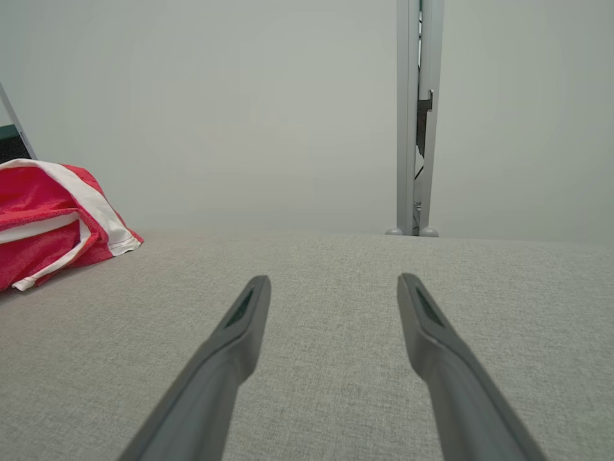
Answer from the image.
From the lens, the garment at pixel <3, 224> is about 31.4 cm away.
A string stretched from the garment at pixel <3, 224> to the metal post at pixel <418, 128> would measure 58.2 cm.
Straight-line distance, point <487, 17> to point <571, 214>: 36.4 cm.
The depth of point <582, 97> is 44.8 cm.
The camera is separated from the metal post at pixel <418, 128> by 56.2 cm.
